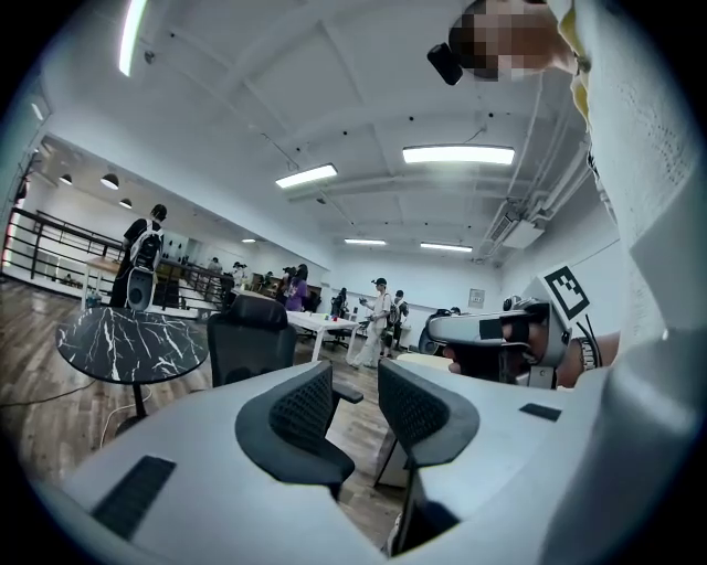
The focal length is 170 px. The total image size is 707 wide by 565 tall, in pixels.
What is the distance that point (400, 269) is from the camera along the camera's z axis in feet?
19.580

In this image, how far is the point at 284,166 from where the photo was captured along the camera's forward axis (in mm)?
3399

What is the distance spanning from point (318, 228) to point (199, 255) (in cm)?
409.0

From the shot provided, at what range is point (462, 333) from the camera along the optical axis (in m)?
0.145

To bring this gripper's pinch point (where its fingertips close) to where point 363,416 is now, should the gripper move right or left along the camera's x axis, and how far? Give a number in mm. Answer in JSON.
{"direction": "right", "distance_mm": 113}

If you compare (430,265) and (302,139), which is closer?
(302,139)

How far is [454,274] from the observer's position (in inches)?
206.40

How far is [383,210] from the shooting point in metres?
4.444

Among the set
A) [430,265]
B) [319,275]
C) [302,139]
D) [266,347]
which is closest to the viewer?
[266,347]

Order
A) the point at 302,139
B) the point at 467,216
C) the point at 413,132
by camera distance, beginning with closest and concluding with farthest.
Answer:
the point at 413,132 → the point at 302,139 → the point at 467,216

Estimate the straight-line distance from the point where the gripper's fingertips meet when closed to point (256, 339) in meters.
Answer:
1.026

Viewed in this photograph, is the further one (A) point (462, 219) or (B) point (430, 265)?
(B) point (430, 265)

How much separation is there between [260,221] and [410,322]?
558.7cm

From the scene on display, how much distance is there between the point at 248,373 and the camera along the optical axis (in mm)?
776

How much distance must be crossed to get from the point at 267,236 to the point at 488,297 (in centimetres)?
709.6

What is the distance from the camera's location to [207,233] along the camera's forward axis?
412.9 cm

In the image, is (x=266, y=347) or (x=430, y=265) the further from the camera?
(x=430, y=265)

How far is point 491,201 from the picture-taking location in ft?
9.412

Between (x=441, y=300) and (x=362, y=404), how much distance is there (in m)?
4.505

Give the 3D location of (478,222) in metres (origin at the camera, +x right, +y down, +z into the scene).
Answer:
(3.262, -1.457, 3.632)

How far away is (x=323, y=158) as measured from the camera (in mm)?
3112

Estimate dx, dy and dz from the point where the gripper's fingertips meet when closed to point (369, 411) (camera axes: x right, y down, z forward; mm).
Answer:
(190, 1621, 1649)

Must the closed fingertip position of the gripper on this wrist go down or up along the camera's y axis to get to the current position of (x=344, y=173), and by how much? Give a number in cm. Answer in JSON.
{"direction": "up", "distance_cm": 246.0}

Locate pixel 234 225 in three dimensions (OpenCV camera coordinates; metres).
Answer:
(-2.849, -1.258, 3.403)

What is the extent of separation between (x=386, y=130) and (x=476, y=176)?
181.7 centimetres

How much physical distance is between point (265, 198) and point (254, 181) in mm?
519

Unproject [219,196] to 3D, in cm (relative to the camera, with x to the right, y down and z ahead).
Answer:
(-292.2, -176.8, 282.8)
